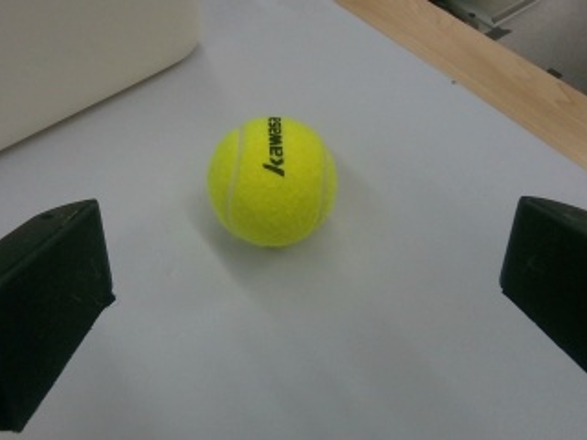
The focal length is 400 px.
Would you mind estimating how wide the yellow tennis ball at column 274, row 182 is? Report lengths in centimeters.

6.2cm or so.

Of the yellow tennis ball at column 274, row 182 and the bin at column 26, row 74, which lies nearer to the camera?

The yellow tennis ball, I think.

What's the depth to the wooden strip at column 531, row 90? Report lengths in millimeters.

Somewhere near 333mm.

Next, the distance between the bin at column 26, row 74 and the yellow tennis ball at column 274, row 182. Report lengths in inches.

Roughly 6.3in.

